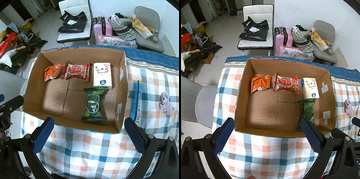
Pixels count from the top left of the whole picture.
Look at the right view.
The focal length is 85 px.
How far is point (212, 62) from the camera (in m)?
1.33
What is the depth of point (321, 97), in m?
0.33
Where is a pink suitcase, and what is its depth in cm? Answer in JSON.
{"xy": [283, 38], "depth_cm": 86.7}
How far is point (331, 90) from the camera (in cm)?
26.3
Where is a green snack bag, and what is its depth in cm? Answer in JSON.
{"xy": [308, 110], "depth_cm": 28.8}
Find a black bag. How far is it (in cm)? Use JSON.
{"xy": [255, 31], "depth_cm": 85.2}
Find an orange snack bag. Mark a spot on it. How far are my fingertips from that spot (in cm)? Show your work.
Where the fingertips would meet: pixel (267, 115), depth ≈ 13.1 cm
Orange snack bag: pixel (261, 84), depth ≈ 32.3 cm
Forward = object depth - fingertip depth = 32.3 - 13.1 = 19.2 cm
Right of the fingertips ≈ -2.4 cm
Down from the fingertips ≈ -7.2 cm
Distance = √(forward² + right² + down²) = √(19.2² + (-2.4)² + (-7.2)²) = 20.6 cm
